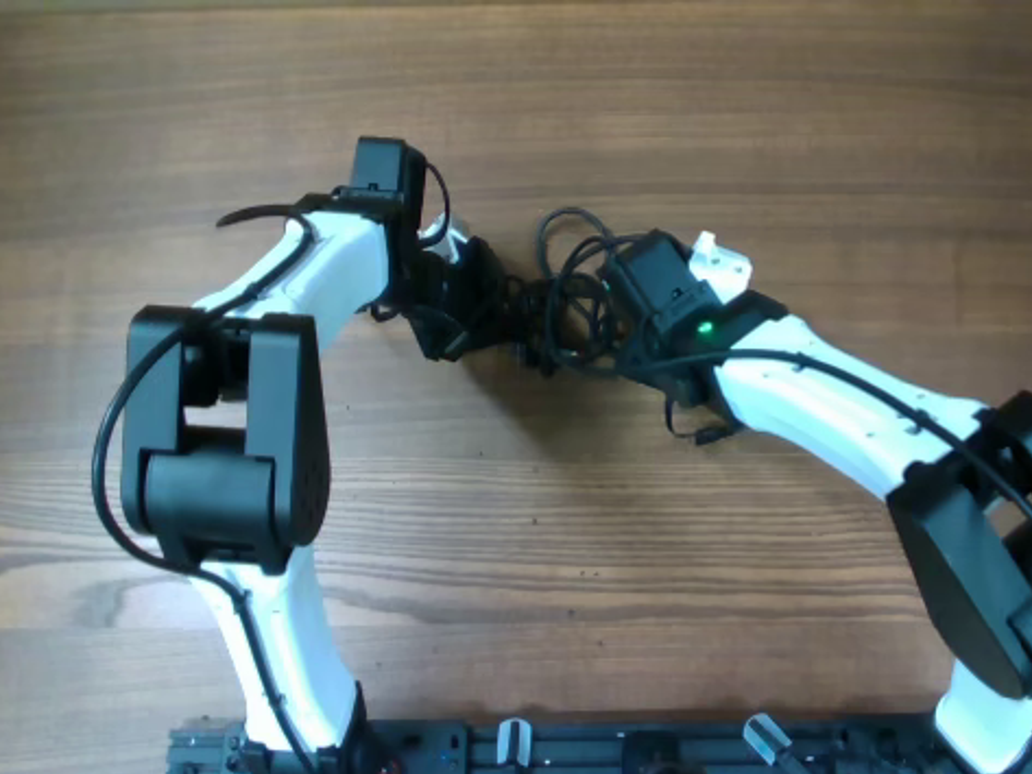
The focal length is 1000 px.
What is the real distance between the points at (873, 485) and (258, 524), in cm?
32.5
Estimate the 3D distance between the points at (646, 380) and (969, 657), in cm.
38.3
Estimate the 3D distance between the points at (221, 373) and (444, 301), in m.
0.30
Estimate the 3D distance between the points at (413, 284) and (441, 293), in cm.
3.0
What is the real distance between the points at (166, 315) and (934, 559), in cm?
40.4
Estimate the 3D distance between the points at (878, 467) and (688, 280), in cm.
24.0
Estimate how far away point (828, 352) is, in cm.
58.1
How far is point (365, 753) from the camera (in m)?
0.70
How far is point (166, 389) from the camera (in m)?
0.51
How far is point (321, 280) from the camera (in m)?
0.60
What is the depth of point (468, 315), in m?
0.85
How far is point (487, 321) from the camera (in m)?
0.86
